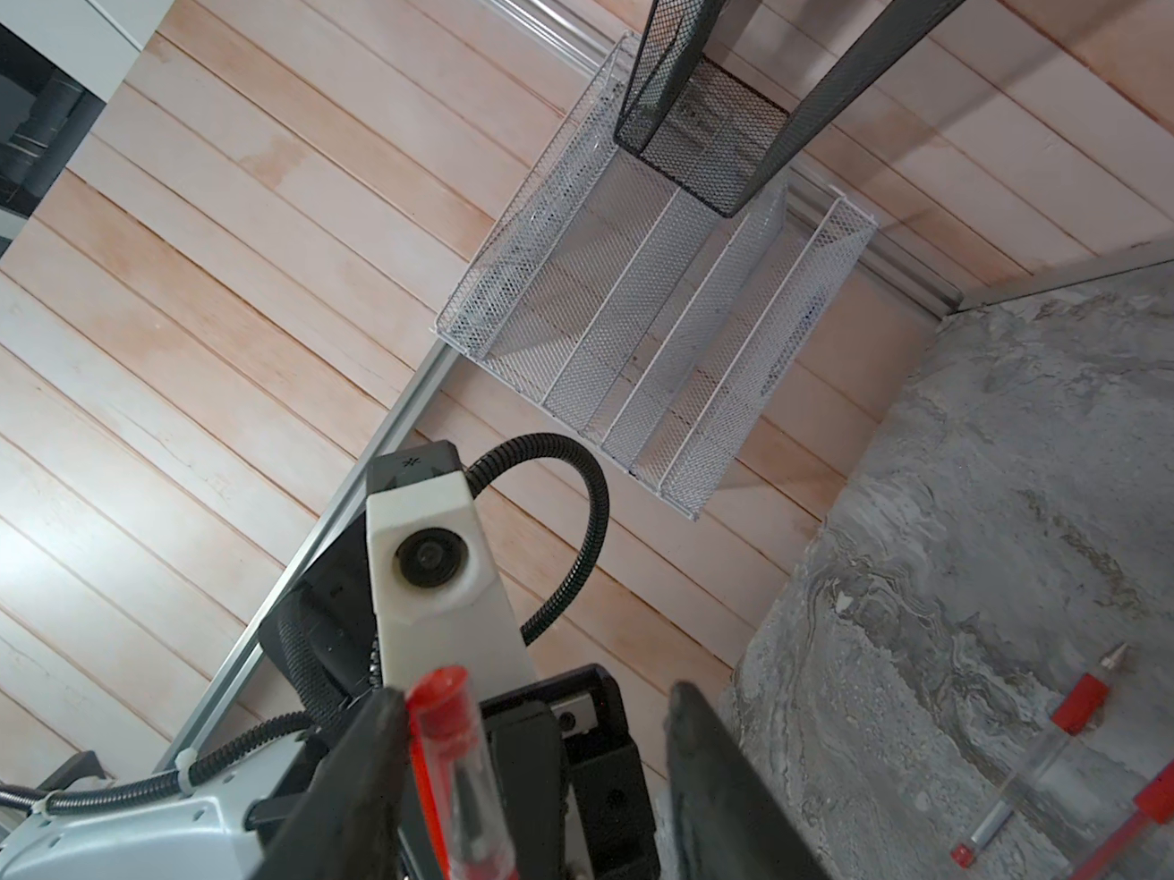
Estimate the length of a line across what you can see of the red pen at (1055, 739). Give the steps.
True span ≈ 13.7 cm
Opposite edges: (960, 866), (1127, 643)
Apparent span = √((1127 - 960)² + (866 - 643)²) = 279 px
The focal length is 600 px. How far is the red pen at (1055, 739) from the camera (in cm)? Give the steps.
Distance from the camera = focal length × true span / apparent span = 600 × 13.7 / 279 = 29.5 cm
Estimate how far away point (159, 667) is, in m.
0.678
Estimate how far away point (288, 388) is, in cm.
69.9
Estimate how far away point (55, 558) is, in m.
0.686
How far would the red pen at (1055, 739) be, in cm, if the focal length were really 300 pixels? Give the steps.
Distance from the camera = focal length × true span / apparent span = 300 × 13.7 / 279 = 14.7 cm
